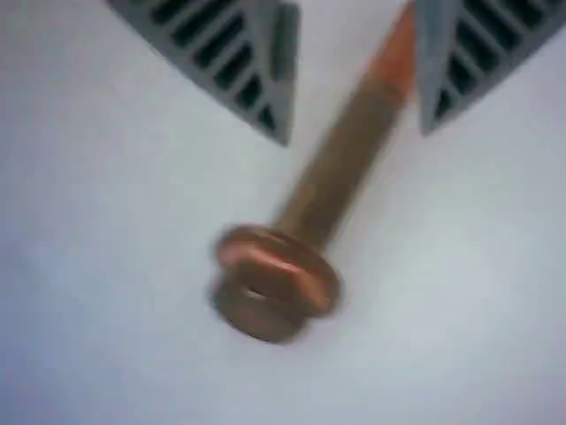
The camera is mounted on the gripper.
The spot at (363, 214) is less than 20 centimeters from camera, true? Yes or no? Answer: yes
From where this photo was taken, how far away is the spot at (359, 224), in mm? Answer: 157 millimeters
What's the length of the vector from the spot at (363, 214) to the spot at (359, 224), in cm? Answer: 0.4 centimeters
